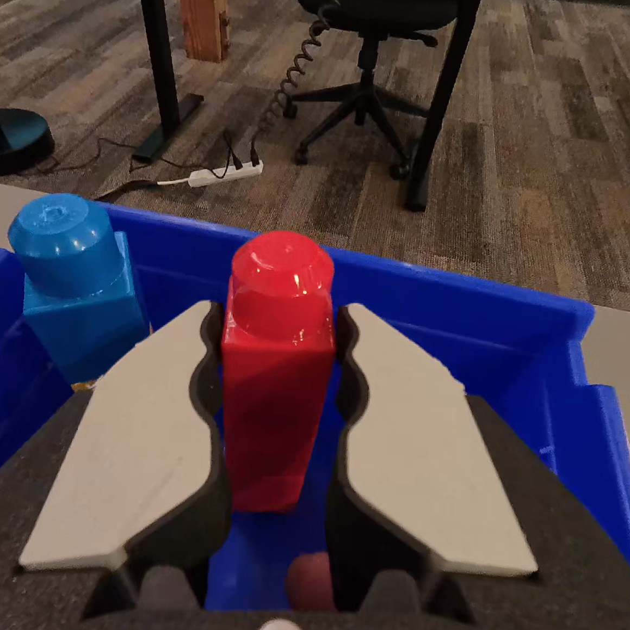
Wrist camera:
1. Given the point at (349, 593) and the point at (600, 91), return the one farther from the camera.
point at (600, 91)
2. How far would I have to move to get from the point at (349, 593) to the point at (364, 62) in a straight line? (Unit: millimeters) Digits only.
1796
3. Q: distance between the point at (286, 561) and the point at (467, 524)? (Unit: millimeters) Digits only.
144
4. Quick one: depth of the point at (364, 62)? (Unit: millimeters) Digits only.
1650
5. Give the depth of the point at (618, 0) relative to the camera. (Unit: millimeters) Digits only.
3556
